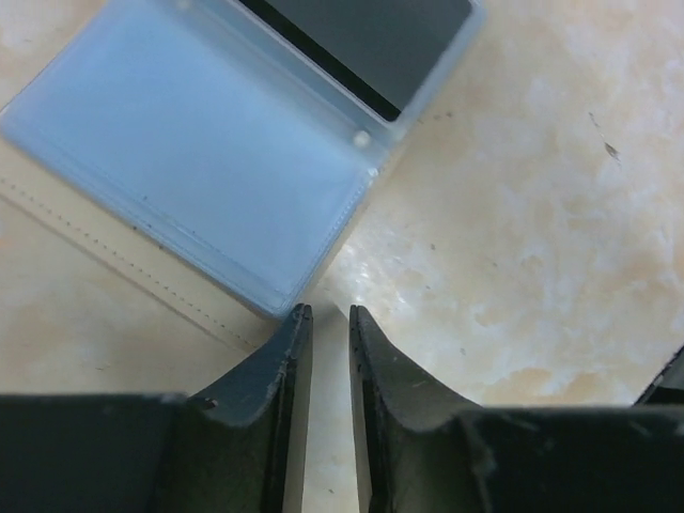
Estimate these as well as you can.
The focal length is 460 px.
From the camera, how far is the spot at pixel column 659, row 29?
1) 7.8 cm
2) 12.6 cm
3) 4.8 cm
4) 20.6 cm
4) 20.6 cm
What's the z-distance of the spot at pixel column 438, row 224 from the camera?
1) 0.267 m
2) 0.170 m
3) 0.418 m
2) 0.170 m
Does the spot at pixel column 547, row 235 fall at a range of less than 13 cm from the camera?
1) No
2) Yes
1) No
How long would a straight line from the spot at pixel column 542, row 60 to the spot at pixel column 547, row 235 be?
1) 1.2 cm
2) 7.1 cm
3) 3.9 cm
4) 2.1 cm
2) 7.1 cm
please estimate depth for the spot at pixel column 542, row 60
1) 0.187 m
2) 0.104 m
1) 0.187 m
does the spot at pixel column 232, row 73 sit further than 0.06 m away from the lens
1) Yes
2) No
1) Yes
